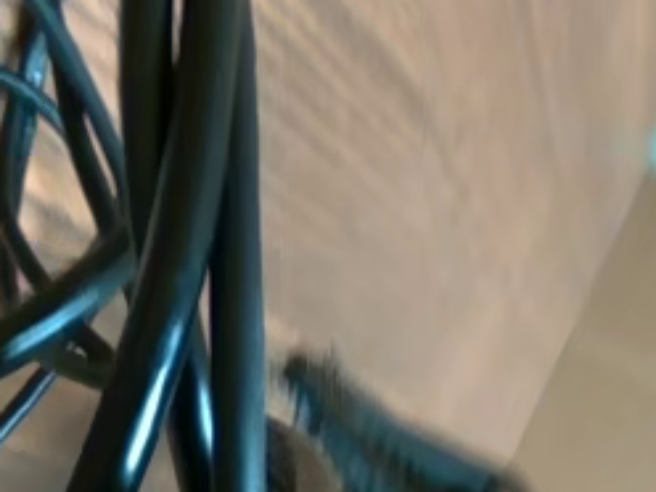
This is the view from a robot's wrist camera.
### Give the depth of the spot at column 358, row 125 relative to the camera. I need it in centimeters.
34.1 centimeters

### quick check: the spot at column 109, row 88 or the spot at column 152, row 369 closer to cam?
the spot at column 152, row 369

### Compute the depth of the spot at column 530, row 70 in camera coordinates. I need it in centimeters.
50.0 centimeters

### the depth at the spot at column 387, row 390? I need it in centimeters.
48.5 centimeters

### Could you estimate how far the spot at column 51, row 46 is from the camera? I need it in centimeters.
19.2 centimeters

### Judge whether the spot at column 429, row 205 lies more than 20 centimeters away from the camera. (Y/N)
Y

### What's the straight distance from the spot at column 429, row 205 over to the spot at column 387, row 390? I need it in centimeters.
11.2 centimeters

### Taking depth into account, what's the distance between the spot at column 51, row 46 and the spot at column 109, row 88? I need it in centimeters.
2.6 centimeters

